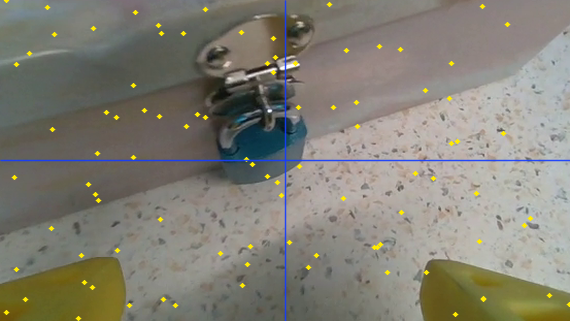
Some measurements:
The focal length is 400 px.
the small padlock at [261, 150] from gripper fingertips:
0.036 metres
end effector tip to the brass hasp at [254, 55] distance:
0.052 metres
